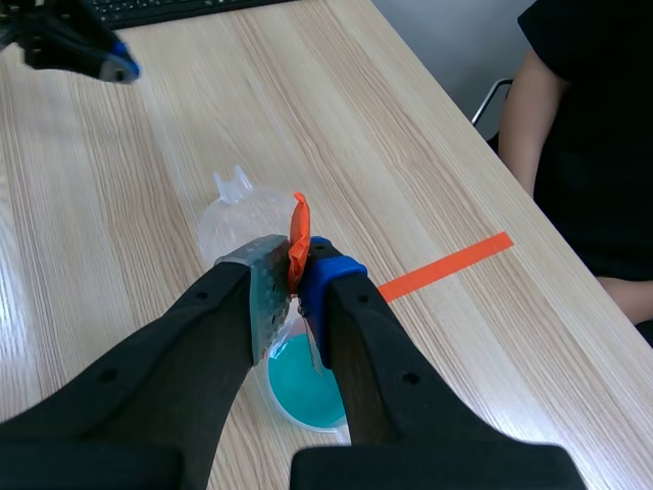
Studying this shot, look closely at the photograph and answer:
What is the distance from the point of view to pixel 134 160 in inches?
18.75

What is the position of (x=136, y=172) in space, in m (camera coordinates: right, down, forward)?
(-0.233, -0.084, 0.470)

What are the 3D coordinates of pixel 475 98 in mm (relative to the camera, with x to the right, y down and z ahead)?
(346, -349, 959)

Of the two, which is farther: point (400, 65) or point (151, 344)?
point (400, 65)

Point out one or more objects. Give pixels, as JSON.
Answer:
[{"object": "orange tag", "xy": [298, 240]}, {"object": "blue beaker", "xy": [307, 392]}]

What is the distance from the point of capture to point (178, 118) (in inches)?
20.14

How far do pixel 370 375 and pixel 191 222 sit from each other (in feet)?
1.36

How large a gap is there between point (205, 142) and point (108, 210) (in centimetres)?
14.0

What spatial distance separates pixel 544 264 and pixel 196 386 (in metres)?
0.48

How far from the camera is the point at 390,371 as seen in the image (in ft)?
0.22

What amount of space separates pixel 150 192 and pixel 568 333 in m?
0.49

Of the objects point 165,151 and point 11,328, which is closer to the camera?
point 11,328

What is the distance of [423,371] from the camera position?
0.07 metres

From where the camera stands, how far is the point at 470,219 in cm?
48.6

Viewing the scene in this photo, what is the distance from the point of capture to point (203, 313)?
3.22 inches

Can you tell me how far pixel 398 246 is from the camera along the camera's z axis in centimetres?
45.9

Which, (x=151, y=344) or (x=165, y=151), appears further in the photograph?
(x=165, y=151)

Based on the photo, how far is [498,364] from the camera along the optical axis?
408 millimetres
